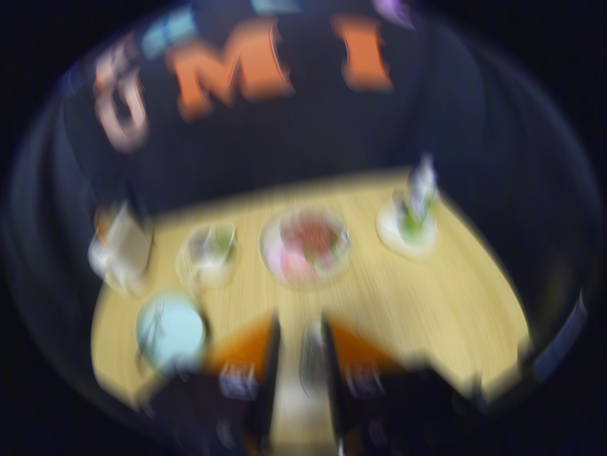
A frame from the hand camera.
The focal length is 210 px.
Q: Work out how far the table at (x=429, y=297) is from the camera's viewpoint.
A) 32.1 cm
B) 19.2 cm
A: A) 32.1 cm
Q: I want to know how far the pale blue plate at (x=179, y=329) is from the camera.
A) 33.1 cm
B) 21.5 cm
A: A) 33.1 cm
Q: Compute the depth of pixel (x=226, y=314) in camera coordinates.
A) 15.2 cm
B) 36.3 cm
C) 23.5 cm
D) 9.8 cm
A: B) 36.3 cm
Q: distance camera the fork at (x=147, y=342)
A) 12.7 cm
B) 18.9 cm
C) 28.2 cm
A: C) 28.2 cm
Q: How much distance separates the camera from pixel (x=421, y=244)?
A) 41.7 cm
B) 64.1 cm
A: A) 41.7 cm
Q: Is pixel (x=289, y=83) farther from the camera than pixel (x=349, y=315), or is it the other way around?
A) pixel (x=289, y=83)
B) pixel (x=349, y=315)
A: A) pixel (x=289, y=83)
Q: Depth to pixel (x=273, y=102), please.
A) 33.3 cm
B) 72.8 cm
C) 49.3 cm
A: C) 49.3 cm
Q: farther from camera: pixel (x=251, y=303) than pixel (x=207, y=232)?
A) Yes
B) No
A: B) No
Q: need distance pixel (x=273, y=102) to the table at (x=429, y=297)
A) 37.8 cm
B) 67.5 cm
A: B) 67.5 cm
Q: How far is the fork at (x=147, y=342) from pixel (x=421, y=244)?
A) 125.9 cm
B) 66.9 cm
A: B) 66.9 cm
